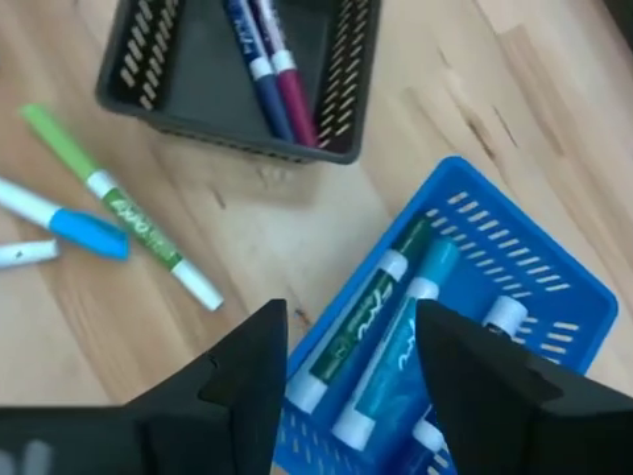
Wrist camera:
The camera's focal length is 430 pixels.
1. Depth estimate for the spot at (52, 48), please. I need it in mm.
221 mm
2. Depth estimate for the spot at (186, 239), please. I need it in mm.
222 mm
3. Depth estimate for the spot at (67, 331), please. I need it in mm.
204 mm
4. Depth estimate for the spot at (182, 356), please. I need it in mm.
214 mm
